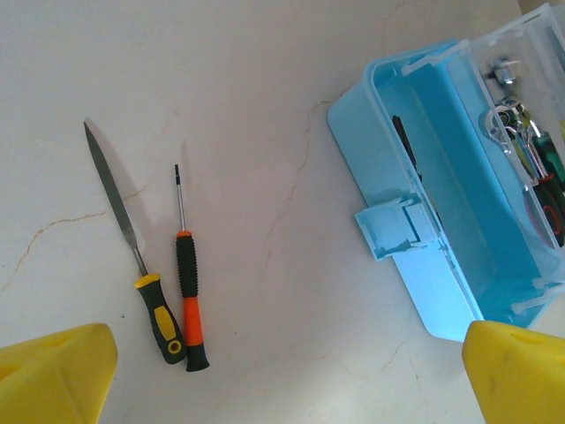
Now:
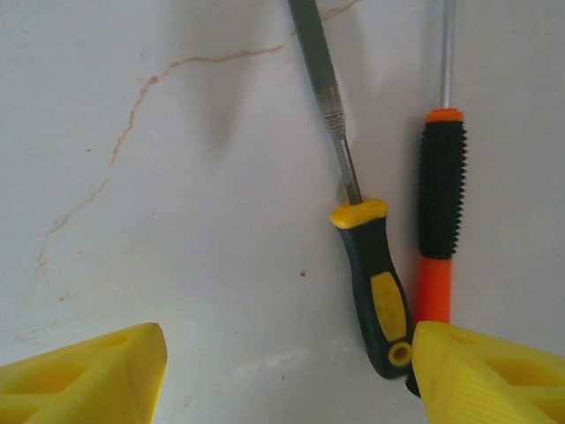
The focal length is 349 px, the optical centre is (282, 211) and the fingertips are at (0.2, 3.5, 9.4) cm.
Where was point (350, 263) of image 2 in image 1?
[146, 306]
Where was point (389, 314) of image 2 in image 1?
[166, 326]
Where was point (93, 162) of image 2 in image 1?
[5, 271]
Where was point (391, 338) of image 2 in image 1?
[168, 339]
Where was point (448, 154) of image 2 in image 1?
[187, 250]
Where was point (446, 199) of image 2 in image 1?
[188, 269]
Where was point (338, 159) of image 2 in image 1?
[135, 257]
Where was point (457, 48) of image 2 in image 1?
[187, 206]
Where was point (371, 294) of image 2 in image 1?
[155, 317]
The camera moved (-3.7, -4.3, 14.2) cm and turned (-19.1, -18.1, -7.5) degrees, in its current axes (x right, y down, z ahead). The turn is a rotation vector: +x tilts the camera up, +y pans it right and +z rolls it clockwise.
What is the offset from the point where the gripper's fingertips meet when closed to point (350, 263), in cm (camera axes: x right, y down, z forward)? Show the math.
In image 1: (146, 306)
Lens distortion: small
With the camera's turn undone = (146, 306) rotated by (19.1, 18.1, 7.5) degrees = (262, 175)
Shift in x = 262 - 350 = -88 px
Pixels from centre = 262 - 282 = -20 px
Depth = (focal length * move right - pixels from centre * move ahead) / shift = (349 * (-3.7) - (-20) * 14.2) / (-88) = (-1291.3 - (-284)) / (-88) = -1007.3 / (-88) = 11.4 cm
Right of the camera = (x - centre x) * depth / focal length = (350 - 282) * 11.4 / 349 = 2.2 cm
Down from the camera = (y - centre y) * depth / focal length = (263 - 211) * 11.4 / 349 = 1.7 cm
Offset = (right, down, depth) - fingertips = (2.2, 1.7, 11.4) - (0.2, 3.5, 9.4) = (2.0, -1.8, 2.0) cm
Is that point where the fingertips would close? no
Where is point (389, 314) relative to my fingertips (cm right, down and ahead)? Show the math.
In image 1: (166, 326)
Lens distortion: small
With the camera's turn undone = (166, 326) rotated by (19.1, 18.1, 7.5) degrees = (278, 195)
Shift in y = 195 - 314 = -119 px
Pixels from centre = 195 - 211 = -16 px
Depth = (focal length * move down - pixels from centre * move ahead) / shift = (349 * (-4.3) - (-16) * 14.2) / (-119) = (-1500.7 - (-227.2)) / (-119) = -1273.5 / (-119) = 10.7 cm
Right of the camera = (x - centre x) * depth / focal length = (389 - 282) * 10.7 / 349 = 3.3 cm
Down from the camera = (y - centre y) * depth / focal length = (314 - 211) * 10.7 / 349 = 3.2 cm
Offset = (right, down, depth) - fingertips = (3.3, 3.2, 10.7) - (0.2, 3.5, 9.4) = (3.1, -0.3, 1.3) cm
Is that point where the fingertips would close? maybe
